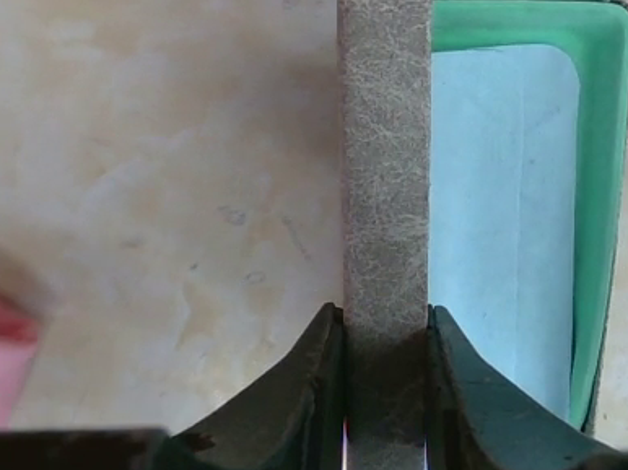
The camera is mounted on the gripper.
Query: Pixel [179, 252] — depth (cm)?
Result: It's 24 cm away.
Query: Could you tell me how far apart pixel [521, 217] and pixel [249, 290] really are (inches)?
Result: Approximately 4 in.
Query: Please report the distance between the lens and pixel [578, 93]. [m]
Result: Looks like 0.18 m.
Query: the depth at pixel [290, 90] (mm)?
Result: About 231 mm from the camera.
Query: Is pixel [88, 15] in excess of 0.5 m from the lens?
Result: no
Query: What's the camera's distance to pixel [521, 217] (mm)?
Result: Its depth is about 191 mm.
